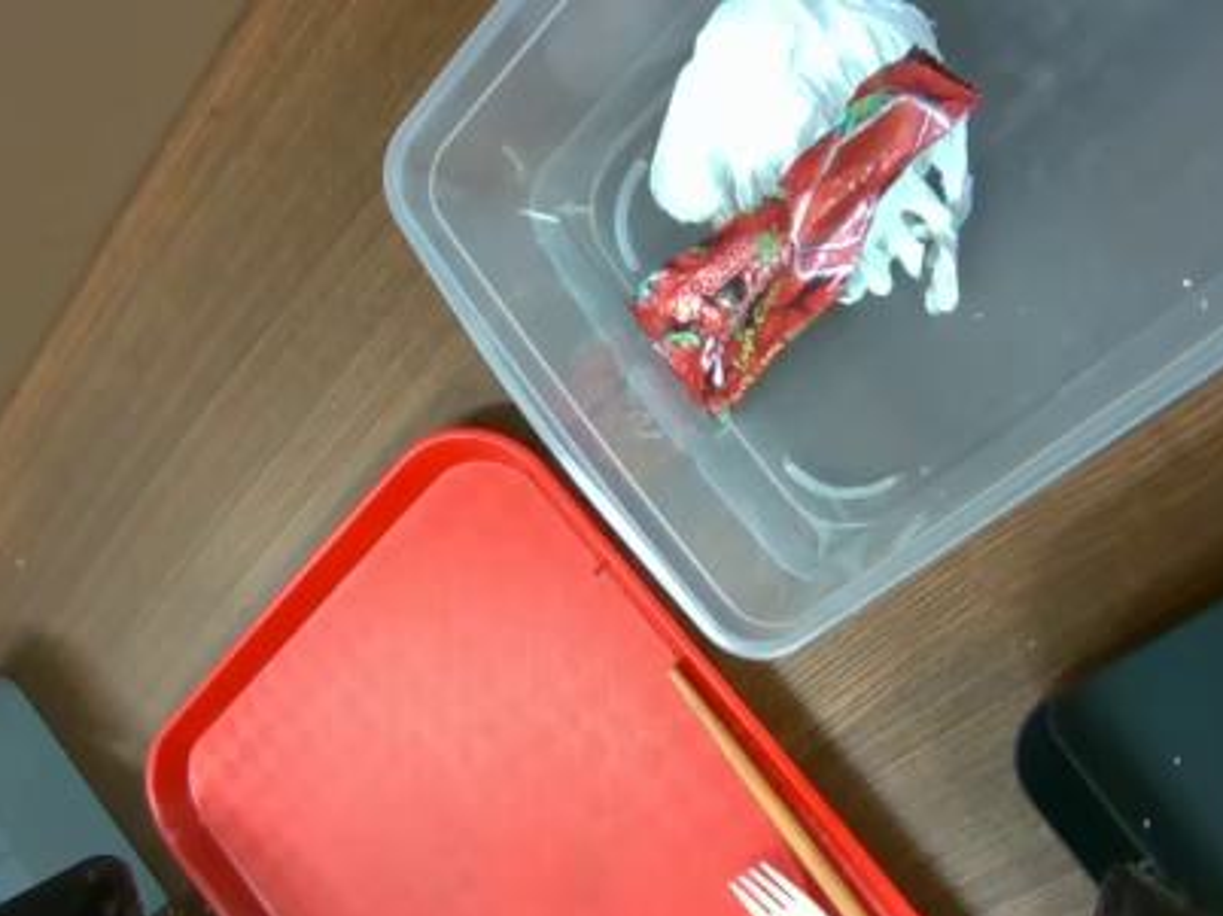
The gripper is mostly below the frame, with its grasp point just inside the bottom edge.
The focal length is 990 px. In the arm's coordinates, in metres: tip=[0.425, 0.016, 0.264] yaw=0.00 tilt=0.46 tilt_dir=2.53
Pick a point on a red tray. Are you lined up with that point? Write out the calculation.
Red tray: at (463, 826)
Spot straight below the gripper: (877, 573)
Offset right in the image ≈ -0.187 m
Offset up in the image ≈ -0.147 m
Image right, in the arm's axes = (cos(yaw), sin(yaw)) = (cos(0.00), sin(0.00)) = (1.000, 0.000)
Image up, in the arm's axes = (-sin(yaw), cos(yaw)) = (0.000, 1.000)
Move = offset right * image right + offset up * image up = -0.187 * (1.000, 0.000) + (-0.147) * (0.000, 1.000) = (-0.187, -0.147) m
Target = tip + move = (0.425, 0.016) + (-0.187, -0.147) = (0.238, -0.131) m
Length of the move = sqrt((-0.187)^2 + (-0.147)^2) = 0.238 m
Lined up (within 0.02 m)? 0.238 >= 0.02, so no
